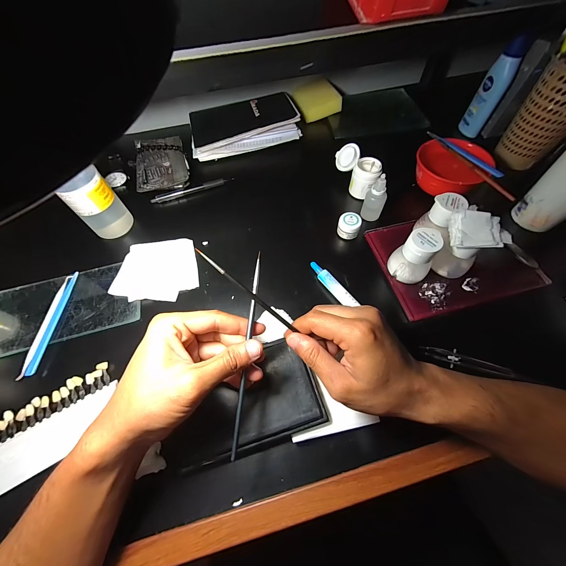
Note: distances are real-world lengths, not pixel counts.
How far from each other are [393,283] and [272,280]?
16.6 cm

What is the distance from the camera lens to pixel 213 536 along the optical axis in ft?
0.727

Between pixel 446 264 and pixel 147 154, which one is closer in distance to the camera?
pixel 446 264

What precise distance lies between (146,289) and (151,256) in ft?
0.176

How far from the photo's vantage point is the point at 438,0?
305 mm

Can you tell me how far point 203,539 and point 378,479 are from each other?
0.166m

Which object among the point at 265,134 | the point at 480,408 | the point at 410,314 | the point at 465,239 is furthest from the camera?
the point at 265,134

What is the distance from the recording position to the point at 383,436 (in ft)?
0.838

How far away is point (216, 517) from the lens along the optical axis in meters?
0.229

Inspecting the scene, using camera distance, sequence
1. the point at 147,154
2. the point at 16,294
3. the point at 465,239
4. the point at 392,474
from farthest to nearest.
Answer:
1. the point at 147,154
2. the point at 16,294
3. the point at 465,239
4. the point at 392,474

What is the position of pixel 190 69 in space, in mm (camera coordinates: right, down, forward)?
(-183, -421, 491)

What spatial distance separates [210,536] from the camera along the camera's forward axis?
221mm

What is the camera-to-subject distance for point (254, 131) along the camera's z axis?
47.3 cm

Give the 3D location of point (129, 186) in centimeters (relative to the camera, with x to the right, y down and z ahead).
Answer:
(-26.4, -16.5, 42.9)

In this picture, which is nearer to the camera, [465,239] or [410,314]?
[465,239]

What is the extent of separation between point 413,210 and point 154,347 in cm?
44.9

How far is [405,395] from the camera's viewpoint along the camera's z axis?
20.4 centimetres

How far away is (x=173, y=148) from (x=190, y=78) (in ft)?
0.589

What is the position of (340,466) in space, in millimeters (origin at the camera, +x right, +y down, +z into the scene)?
(57, 183, 248)

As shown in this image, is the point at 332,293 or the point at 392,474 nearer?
the point at 392,474

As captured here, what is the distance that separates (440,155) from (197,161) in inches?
16.90

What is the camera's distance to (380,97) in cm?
55.1

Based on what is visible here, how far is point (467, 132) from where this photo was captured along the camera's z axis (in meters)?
0.488
